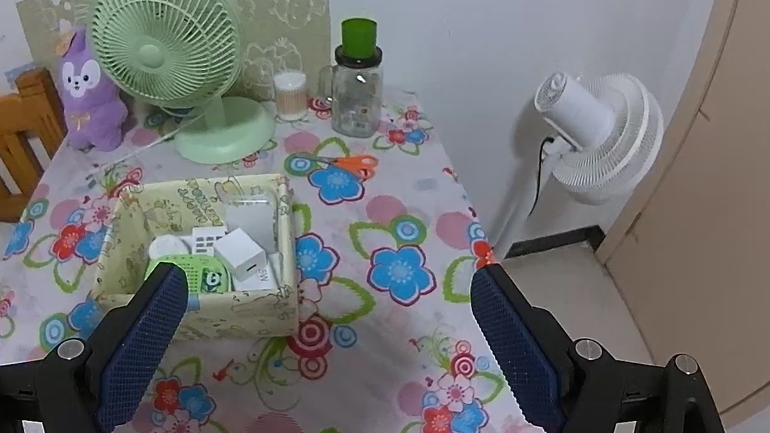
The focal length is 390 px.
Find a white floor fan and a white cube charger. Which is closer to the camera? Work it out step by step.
White floor fan: pixel (597, 134), depth ≈ 62.9 cm
White cube charger: pixel (240, 251), depth ≈ 39.4 cm
Depths: 39.4 < 62.9
Answer: white cube charger
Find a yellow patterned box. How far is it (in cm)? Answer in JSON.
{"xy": [231, 320], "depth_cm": 33.9}
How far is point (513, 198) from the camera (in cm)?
103.1
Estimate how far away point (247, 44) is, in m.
0.666
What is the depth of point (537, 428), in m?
0.281
